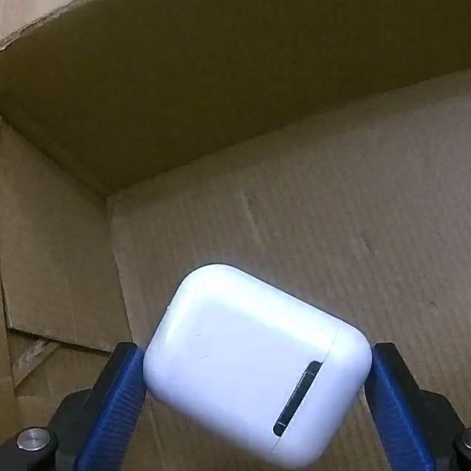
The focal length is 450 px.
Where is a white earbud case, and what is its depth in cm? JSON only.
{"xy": [246, 359], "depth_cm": 10.2}
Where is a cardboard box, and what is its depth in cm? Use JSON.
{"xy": [368, 21], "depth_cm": 15.1}
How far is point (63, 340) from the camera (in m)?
0.13
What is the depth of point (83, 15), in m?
0.12
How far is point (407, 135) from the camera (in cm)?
18.7
